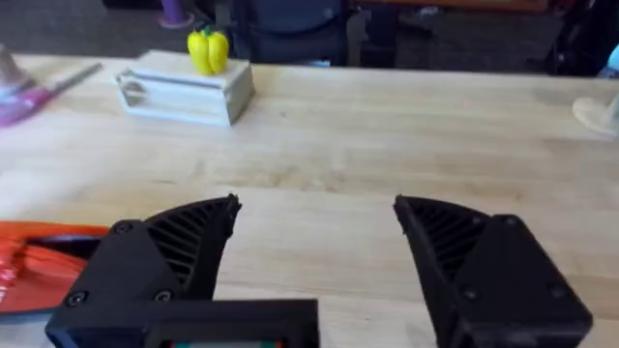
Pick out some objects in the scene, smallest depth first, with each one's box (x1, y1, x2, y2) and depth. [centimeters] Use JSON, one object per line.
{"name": "orange bag", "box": [0, 221, 108, 313], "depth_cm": 30.8}
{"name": "yellow bell pepper", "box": [188, 28, 229, 75], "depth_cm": 52.8}
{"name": "white round stand", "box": [573, 95, 619, 137], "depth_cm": 56.3}
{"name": "white wooden box", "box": [115, 50, 254, 126], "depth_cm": 57.2}
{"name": "pink scissors", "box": [0, 63, 103, 127], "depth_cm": 59.6}
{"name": "purple object", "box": [0, 87, 53, 127], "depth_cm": 59.8}
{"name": "black office chair", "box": [227, 0, 349, 66], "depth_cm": 147.4}

